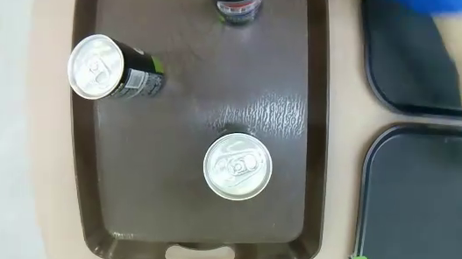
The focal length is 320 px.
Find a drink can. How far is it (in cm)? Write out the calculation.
Pixel: (238, 166)
Opposite edges: (203, 167), (272, 167)
Span in the image = 272 − 203 = 69 px
Actual span ≈ 5.1 cm
Distance from the camera = focal length × actual span / span in the image = 320 × 5.1 / 69 = 23.7 cm
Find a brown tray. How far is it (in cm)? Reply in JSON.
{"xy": [316, 136], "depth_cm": 34.6}
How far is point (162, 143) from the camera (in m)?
0.352
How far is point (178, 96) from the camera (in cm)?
34.1
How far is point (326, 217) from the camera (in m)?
0.376
